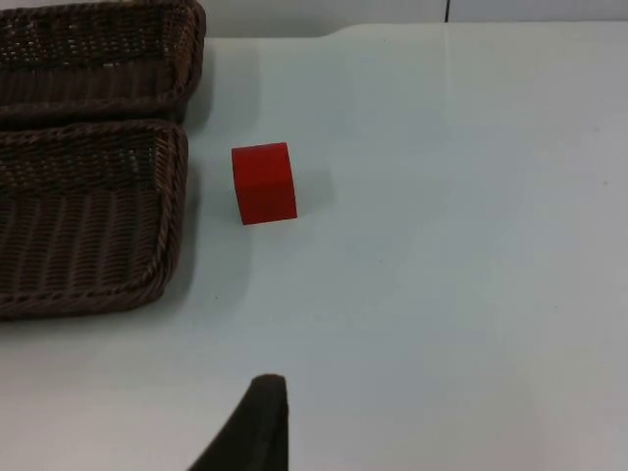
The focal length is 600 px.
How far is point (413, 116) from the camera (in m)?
0.612
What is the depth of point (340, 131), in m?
0.603
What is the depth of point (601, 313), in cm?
44.8
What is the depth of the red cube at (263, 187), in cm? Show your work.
Physical span ≈ 6.6 cm
Edges: (259, 146), (268, 222)
Span in pixels = √((268 - 259)² + (222 - 146)²) = 77 px
Depth = focal length · physical span / span in pixels = 600 · 6.6 / 77 = 51.4 cm
